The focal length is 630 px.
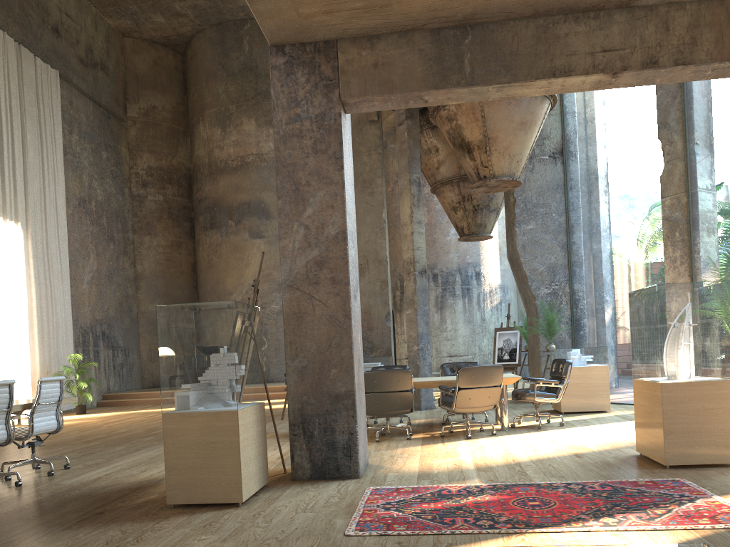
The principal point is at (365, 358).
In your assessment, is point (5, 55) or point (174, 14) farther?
point (174, 14)

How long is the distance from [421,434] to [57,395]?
4327mm

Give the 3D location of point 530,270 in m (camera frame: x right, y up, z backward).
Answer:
(3.07, 1.63, -11.61)

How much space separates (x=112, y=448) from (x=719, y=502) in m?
7.16

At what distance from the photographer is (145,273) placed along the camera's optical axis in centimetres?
2009

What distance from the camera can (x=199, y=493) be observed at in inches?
185

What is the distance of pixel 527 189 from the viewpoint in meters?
11.6

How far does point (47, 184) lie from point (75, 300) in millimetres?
2993

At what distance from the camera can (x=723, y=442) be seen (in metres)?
5.16

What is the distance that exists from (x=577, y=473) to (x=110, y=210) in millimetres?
17148

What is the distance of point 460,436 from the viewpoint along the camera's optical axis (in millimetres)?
7763

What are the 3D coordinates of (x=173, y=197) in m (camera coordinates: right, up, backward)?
(-6.32, 5.31, -20.70)

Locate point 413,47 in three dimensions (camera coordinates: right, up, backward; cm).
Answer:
(42, 268, -539)

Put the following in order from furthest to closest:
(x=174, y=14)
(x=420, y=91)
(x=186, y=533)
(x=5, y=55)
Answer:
(x=174, y=14), (x=5, y=55), (x=420, y=91), (x=186, y=533)

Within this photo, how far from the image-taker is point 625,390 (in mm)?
26443

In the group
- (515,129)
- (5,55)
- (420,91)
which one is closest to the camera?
(420,91)

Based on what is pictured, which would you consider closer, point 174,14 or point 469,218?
point 469,218

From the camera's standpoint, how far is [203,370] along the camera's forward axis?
158 ft

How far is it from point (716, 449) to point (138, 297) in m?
18.2

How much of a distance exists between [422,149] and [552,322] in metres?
5.61

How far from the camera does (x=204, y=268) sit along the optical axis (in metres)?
20.3

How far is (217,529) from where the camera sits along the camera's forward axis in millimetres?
4079

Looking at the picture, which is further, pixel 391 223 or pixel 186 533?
pixel 391 223
